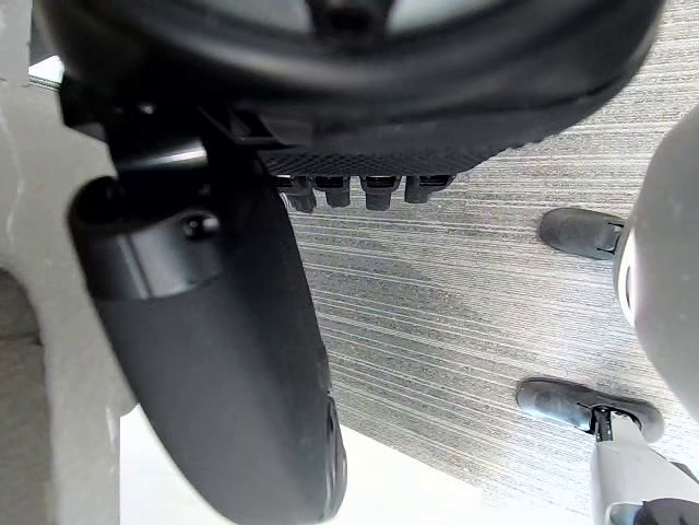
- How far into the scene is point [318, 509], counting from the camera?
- 7.6 cm
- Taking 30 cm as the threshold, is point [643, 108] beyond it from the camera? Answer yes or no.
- Yes
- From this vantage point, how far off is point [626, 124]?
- 47.2 cm
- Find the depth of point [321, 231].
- 74.0 cm
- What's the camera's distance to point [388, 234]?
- 66.0 cm
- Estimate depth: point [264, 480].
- 6.4 cm
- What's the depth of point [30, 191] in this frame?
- 12.5 cm
